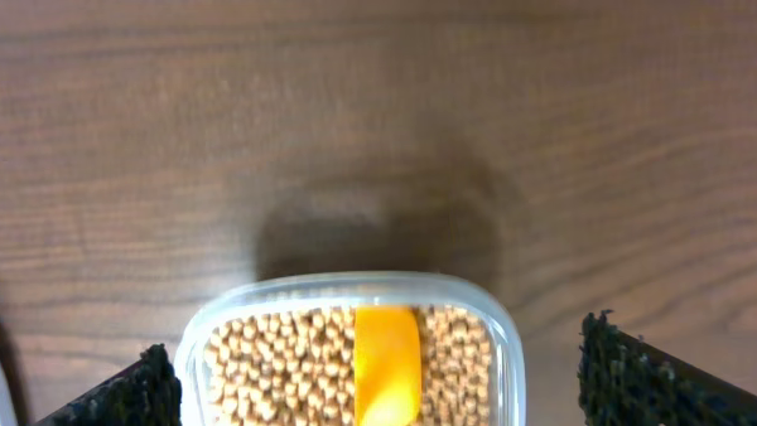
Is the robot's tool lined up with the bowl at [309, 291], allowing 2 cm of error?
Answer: No
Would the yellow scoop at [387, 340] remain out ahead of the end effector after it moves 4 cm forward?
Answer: Yes
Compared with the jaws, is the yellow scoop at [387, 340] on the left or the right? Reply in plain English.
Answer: right
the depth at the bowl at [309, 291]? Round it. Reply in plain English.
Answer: It's about 18 cm away.
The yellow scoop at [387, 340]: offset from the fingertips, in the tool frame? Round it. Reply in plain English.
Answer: It's 1 cm to the right, 5 cm down and 8 cm forward in the gripper's frame.
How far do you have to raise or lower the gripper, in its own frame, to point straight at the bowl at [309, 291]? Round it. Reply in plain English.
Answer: The up/down offset of the bowl at [309, 291] from the tool axis, in the end effector's frame, is 3 cm down.
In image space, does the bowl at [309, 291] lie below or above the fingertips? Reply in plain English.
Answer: The bowl at [309, 291] appears above the fingertips in the picture.
